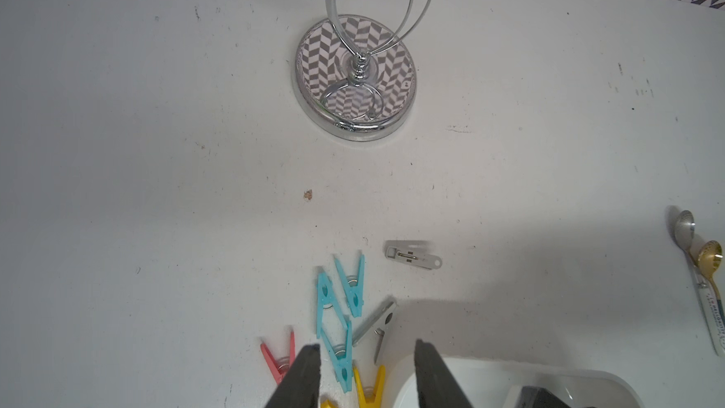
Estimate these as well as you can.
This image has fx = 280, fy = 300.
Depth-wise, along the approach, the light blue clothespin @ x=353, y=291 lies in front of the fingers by 14.3cm.
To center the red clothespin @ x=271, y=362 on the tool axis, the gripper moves 6.9cm to the left and 15.7cm down.
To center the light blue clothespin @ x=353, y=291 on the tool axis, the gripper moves 0.7cm to the right and 12.5cm down.
